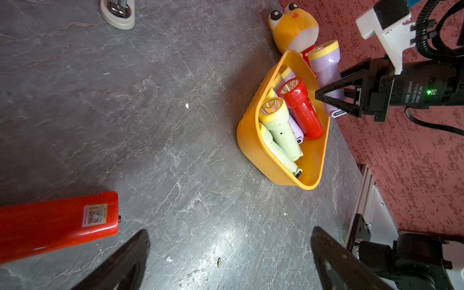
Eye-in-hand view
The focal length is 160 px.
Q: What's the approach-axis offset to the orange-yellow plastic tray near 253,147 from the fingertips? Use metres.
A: 0.149 m
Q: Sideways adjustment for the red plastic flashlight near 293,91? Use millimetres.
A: 108 mm to the right
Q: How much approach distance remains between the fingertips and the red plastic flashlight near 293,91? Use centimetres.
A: 22.2 cm
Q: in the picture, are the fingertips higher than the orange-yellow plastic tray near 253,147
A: No
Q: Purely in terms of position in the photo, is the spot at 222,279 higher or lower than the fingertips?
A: Lower
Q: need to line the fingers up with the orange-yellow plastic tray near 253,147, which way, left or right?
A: Right
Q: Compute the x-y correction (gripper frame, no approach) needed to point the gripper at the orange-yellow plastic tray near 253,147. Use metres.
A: 0.035 m to the right / 0.025 m down
